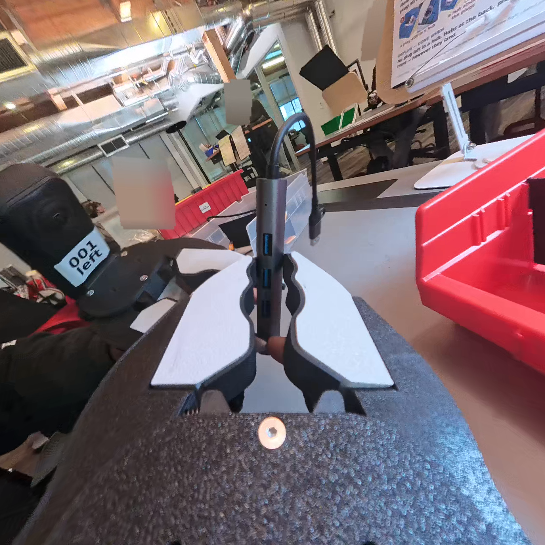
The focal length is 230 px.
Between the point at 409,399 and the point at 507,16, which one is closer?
the point at 409,399

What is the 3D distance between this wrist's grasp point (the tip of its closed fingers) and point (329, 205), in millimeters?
471

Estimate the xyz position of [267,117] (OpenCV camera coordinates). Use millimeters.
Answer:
(-76, -2236, 3296)

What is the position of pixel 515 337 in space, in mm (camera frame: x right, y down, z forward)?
(131, 35, 123)

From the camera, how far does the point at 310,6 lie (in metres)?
3.96

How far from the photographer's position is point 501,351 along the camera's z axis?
0.521ft

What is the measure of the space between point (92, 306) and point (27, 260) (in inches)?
1.79

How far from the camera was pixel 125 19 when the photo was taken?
3.06 metres

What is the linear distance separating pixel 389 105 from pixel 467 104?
0.73m

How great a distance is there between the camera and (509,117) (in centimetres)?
218.6

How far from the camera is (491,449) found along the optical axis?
12.4cm

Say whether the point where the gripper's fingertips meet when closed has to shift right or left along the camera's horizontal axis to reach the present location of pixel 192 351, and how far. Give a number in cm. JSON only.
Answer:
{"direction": "left", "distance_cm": 2.5}

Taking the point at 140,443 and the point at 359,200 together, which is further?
the point at 359,200

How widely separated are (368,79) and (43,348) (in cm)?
501.9

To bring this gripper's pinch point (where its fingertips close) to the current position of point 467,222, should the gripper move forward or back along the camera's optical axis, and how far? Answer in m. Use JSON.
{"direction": "forward", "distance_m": 0.019}

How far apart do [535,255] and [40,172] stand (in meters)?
0.35

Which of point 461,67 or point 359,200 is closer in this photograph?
point 461,67

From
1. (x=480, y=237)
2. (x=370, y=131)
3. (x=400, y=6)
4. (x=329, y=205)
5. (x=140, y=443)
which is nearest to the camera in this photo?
(x=140, y=443)

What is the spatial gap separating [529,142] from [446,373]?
0.568ft

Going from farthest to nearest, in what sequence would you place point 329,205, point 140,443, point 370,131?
point 370,131 → point 329,205 → point 140,443

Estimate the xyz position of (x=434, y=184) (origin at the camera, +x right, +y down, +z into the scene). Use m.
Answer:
(0.278, -0.151, 0.393)

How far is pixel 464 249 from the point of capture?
6.72 inches

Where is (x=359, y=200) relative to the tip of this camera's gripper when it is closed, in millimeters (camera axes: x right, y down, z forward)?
(192, -149, 356)

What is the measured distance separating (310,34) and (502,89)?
15.891ft

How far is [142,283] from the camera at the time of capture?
0.17m

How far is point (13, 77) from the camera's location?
2.30m

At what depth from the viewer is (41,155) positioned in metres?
4.42
